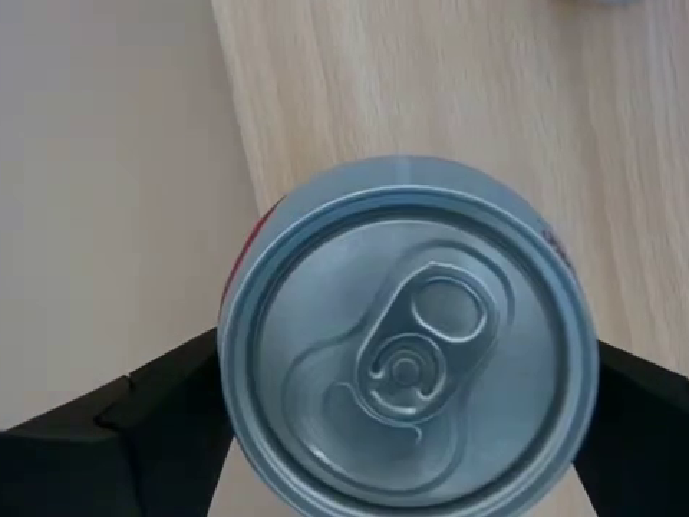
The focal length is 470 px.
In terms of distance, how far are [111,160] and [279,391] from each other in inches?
7.90

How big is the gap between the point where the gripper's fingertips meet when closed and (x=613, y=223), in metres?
0.109

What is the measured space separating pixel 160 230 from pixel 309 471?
17.9cm

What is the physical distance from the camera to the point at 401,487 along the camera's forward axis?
68mm

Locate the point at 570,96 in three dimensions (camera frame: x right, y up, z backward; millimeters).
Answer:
(82, 59, -167)

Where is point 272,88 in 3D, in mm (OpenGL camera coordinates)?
(-28, 67, -183)

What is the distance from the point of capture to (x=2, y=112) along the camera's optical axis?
0.232m

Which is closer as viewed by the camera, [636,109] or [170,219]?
[636,109]

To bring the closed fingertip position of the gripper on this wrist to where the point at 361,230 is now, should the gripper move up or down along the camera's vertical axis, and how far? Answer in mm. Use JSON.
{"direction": "up", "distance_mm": 23}

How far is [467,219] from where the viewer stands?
67 mm

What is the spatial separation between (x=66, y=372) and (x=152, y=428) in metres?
0.190

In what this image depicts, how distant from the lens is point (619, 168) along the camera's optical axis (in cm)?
16.6

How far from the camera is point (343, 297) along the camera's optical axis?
6.7 cm

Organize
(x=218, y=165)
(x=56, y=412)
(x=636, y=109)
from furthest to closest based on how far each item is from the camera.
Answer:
1. (x=218, y=165)
2. (x=636, y=109)
3. (x=56, y=412)

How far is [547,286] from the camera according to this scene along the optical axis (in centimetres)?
6.7

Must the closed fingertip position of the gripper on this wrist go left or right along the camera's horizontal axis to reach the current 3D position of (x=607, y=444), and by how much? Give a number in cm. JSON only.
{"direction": "right", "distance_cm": 3.3}

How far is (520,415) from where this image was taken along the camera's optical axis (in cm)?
6.8

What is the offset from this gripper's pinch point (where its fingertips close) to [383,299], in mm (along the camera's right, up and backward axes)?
(-7, 13, 42)

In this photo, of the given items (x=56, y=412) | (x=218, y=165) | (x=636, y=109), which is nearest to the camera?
(x=56, y=412)

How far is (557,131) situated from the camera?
6.62 inches

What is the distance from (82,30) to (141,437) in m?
0.236

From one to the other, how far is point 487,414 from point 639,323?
13.4 cm

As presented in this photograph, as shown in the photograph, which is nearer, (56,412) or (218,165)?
(56,412)

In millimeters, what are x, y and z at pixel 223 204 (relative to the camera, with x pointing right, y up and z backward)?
(-57, 25, -220)

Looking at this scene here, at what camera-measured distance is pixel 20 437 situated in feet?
0.149

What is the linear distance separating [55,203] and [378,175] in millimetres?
217

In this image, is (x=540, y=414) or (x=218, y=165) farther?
(x=218, y=165)
